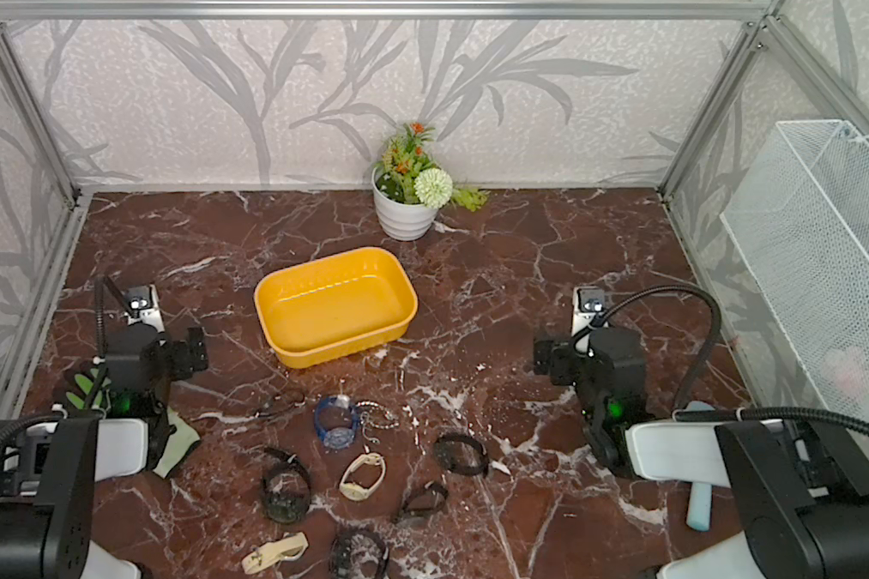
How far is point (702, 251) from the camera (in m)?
1.18
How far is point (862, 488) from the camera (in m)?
0.47
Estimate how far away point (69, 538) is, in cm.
46.0
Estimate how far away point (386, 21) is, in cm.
100.8
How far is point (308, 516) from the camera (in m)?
0.84
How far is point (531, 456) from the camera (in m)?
0.90
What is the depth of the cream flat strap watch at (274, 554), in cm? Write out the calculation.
Edge pixels: (241, 567), (308, 540)
Real size ≈ 8.8 cm
Size in the image = √((308 − 241)² + (567 − 540)²) = 72 px
Focal length ≈ 630 px
Depth = focal length × real size / size in the image = 630 × 8.8 / 72 = 77.0 cm
